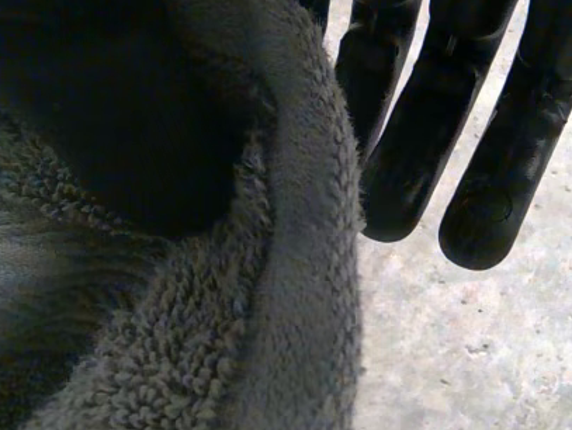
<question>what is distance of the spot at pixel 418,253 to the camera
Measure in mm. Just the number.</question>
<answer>691</answer>
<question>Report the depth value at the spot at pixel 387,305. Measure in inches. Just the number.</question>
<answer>26.5</answer>
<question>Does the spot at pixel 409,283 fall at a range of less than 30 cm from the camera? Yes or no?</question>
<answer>no</answer>
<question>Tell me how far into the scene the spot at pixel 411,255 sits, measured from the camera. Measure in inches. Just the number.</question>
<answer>27.3</answer>
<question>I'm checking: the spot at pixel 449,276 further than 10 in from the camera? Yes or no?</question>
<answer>yes</answer>
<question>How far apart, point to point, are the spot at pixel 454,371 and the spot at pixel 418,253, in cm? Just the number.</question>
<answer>15.2</answer>
